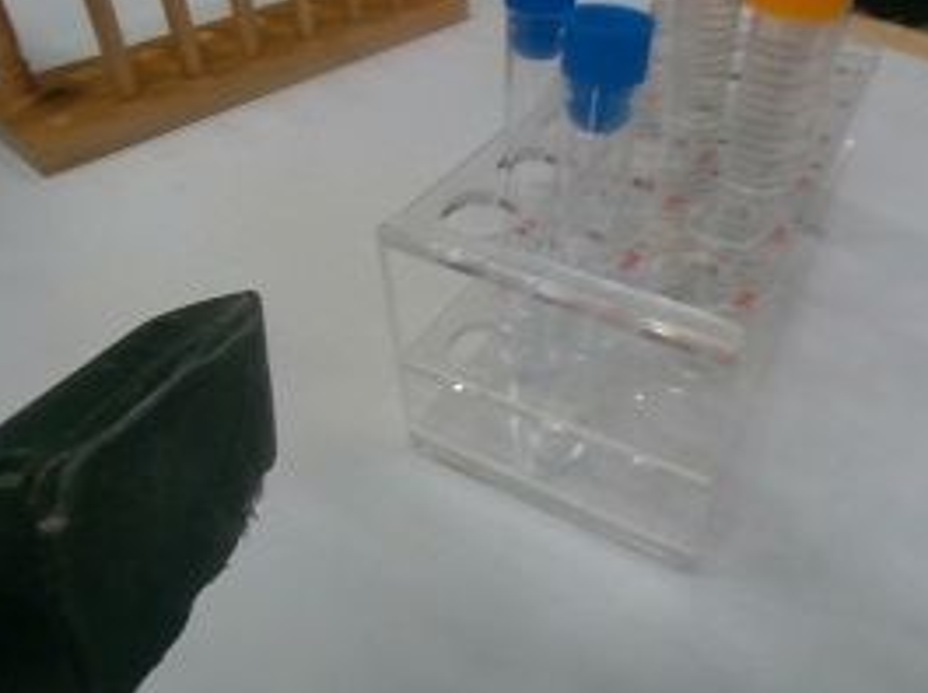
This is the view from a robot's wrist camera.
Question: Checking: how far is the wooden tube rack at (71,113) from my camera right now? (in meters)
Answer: Roughly 0.314 m.

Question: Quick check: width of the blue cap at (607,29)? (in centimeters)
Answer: Roughly 1.4 cm.

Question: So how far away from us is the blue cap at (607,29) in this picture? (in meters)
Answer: Roughly 0.128 m.

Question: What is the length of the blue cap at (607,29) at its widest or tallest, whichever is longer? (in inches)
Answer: Roughly 0.9 in.

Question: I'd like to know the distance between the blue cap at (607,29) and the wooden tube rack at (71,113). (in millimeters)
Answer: Roughly 283 mm.

